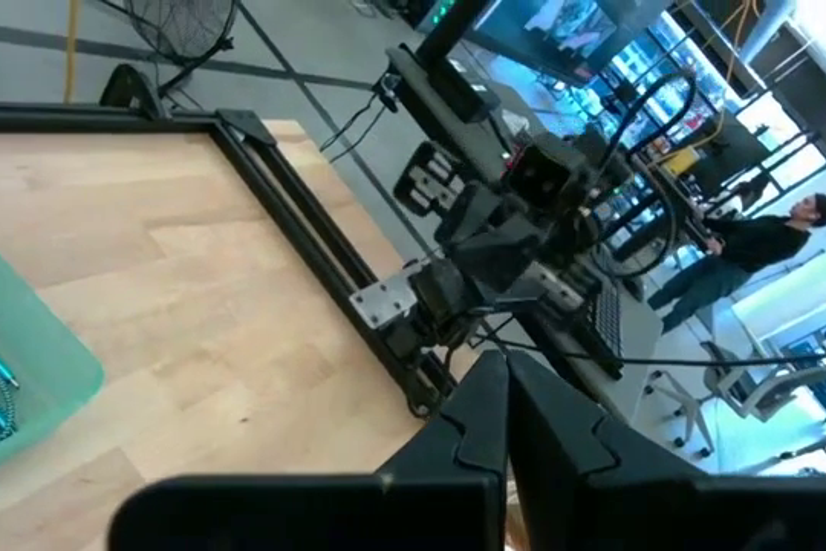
Query: how far up or down should you move the gripper, in its own frame, to line up on the teal bin at x=55, y=366?
Result: Target offset 0.114 meters down.
Query: how far do I still have to push forward to be even with the teal bin at x=55, y=366
Result: 0.196 meters or so.
Query: Exercise: find the lateral displacement from the fingertips to the teal bin at x=55, y=366.
Result: Something like 0.284 meters left.
